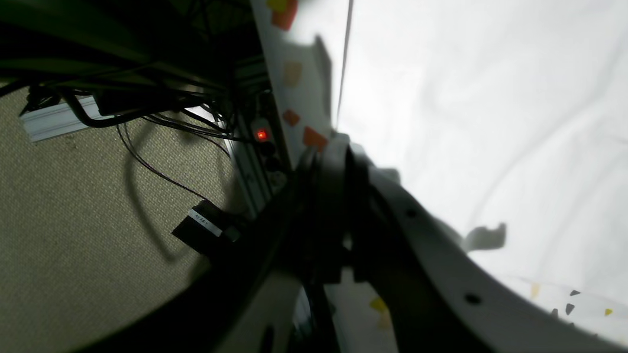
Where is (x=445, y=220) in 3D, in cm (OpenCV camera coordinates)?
(5.8, 1.9, 13.8)

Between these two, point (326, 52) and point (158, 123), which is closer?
point (326, 52)

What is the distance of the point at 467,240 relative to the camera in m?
0.14

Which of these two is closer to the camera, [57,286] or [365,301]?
[365,301]

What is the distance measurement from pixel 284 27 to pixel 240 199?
84.8 centimetres

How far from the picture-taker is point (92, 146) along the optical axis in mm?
825

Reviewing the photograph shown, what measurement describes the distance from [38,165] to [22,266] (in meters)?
0.28

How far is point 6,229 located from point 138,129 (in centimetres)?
39.9

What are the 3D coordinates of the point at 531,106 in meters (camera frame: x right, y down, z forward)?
(0.094, -0.030, 0.132)

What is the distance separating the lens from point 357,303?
14.1cm

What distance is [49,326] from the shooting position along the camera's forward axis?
928mm

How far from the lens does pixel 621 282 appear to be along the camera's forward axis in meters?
0.16

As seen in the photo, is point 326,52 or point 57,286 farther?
point 57,286

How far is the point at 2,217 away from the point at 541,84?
110.4cm

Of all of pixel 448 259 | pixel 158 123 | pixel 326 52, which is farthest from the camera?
pixel 158 123

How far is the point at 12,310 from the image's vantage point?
0.90m

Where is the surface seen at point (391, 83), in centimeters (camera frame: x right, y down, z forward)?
(2.9, -3.5, 11.9)

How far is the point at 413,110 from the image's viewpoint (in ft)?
0.40

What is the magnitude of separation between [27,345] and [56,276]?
8.98 inches

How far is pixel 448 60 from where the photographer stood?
0.397ft

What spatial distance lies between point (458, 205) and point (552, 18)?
86 mm

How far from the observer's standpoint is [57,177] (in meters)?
0.83

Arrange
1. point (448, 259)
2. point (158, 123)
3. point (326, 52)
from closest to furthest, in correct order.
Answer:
point (448, 259)
point (326, 52)
point (158, 123)
